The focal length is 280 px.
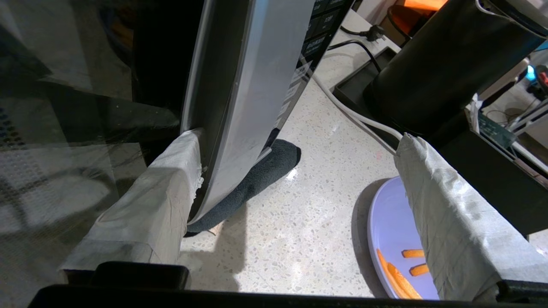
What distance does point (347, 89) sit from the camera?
420 mm

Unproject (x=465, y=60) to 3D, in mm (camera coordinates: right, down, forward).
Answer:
(227, -112, 326)

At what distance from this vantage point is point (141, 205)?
3.22 inches

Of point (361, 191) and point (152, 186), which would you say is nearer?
point (152, 186)

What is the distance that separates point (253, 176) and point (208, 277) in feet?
0.321

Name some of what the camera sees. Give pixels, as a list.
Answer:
- silver handle [196, 63]

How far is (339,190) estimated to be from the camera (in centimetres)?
30.8

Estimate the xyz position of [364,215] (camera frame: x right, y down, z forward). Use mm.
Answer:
(99, 67, 306)

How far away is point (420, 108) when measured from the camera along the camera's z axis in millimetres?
385

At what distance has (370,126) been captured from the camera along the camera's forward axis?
0.388 meters

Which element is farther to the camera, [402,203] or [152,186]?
[402,203]

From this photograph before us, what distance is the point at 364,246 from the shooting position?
28.4cm

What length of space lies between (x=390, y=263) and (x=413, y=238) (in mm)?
55

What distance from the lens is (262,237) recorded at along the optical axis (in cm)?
24.9

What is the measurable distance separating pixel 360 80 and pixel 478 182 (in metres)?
0.221

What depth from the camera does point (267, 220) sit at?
0.261 meters

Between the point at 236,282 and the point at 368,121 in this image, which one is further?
the point at 368,121

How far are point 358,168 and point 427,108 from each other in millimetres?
143
